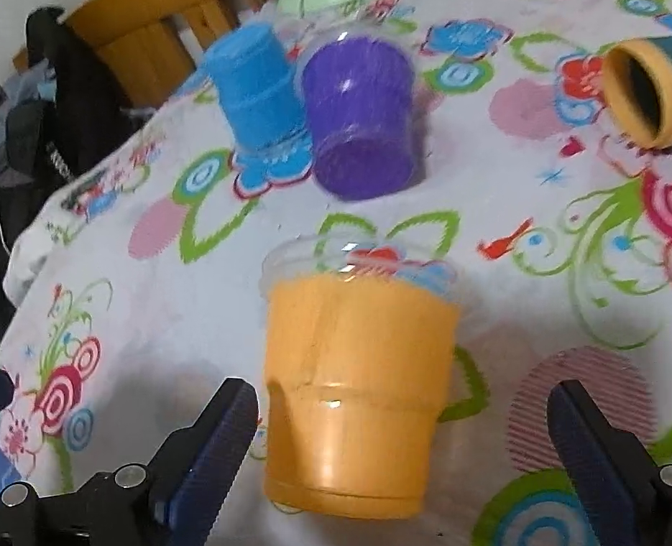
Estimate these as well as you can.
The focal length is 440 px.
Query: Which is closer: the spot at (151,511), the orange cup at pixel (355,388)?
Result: The spot at (151,511), I think.
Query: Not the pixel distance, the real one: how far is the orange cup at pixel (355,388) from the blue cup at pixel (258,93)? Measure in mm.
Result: That's roughly 219 mm.
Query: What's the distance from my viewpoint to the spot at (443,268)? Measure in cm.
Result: Roughly 19.8 cm from the viewpoint.
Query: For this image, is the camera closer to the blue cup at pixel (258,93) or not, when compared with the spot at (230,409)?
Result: no
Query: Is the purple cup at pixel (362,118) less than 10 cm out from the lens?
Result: no
